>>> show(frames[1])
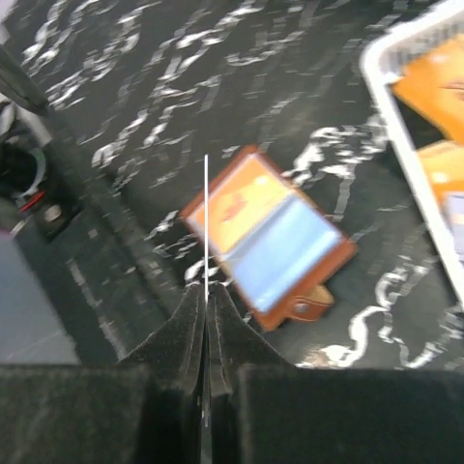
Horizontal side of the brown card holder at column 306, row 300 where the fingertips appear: left
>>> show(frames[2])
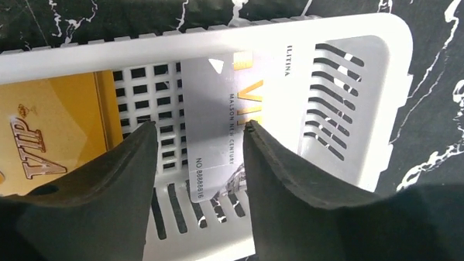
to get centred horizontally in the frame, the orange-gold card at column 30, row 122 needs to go right.
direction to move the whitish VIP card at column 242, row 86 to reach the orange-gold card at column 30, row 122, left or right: left
